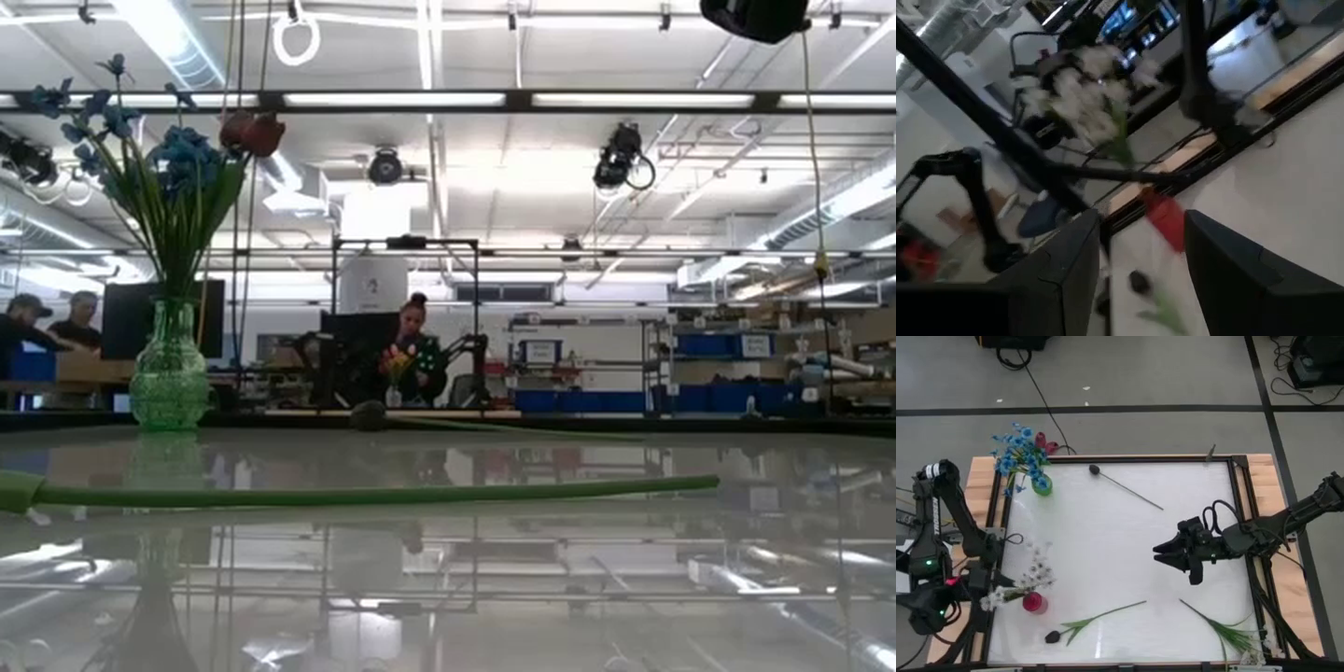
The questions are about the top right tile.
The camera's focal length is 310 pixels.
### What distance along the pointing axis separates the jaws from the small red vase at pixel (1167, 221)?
13.7 in

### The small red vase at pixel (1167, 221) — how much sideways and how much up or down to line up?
Right: 3.1 in, down: 8.0 in

